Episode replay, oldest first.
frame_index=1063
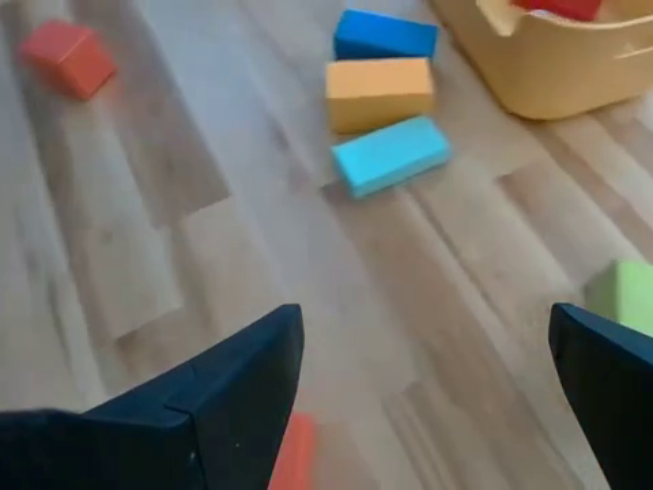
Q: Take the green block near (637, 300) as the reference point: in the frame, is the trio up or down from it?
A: Up.
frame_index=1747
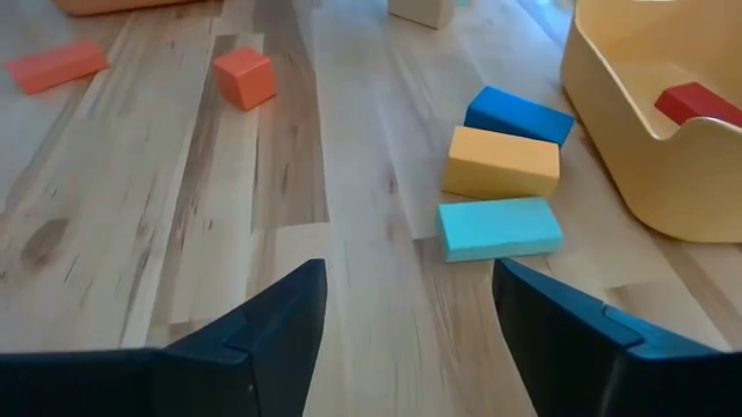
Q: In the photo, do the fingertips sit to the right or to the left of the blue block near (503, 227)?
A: Left.
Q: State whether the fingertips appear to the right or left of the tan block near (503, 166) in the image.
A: Left.
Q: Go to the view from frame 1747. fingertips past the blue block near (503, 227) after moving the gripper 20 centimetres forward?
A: Yes.
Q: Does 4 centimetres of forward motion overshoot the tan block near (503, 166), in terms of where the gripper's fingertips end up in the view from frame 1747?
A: No.
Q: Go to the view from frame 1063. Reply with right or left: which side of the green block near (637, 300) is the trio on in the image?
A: Left.
